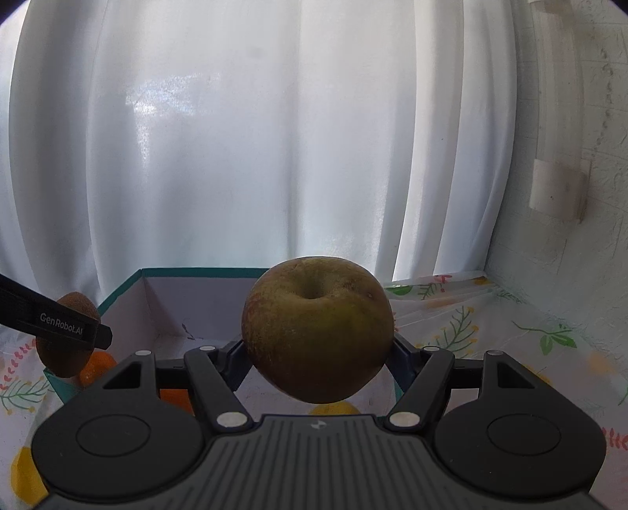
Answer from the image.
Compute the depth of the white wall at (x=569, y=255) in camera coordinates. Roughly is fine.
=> Seen from the camera, the white wall at (x=569, y=255) lies at a depth of 14 inches.
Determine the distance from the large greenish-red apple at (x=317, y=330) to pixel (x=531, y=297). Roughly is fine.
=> The 3D distance between the large greenish-red apple at (x=317, y=330) and pixel (x=531, y=297) comes to 21 inches.
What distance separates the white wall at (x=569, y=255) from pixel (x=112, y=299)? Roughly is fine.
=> Between the white wall at (x=569, y=255) and pixel (x=112, y=299), the distance is 26 inches.
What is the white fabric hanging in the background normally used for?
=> It is normally used to cover a window for privacy and to soften incoming light.
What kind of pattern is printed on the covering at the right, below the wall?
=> Colourful leaves and plant sprigs
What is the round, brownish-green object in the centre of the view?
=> It is an apple.
